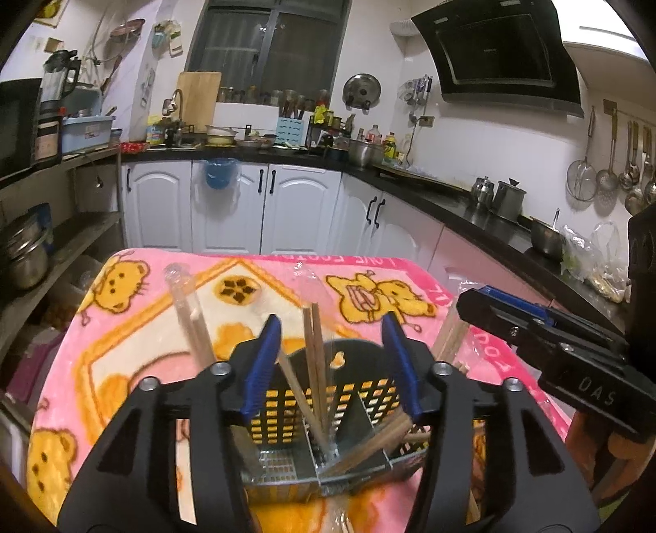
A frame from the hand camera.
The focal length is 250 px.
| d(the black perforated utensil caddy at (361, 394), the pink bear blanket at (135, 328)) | 13.4 inches |
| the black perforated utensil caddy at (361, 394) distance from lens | 7.5 inches |
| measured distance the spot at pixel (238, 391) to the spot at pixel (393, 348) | 2.4 inches |
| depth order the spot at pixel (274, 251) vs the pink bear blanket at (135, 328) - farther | the spot at pixel (274, 251) |
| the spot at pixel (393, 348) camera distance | 3.8 inches |
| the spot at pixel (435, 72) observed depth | 50.3 inches |
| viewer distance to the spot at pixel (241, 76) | 57.0 inches |
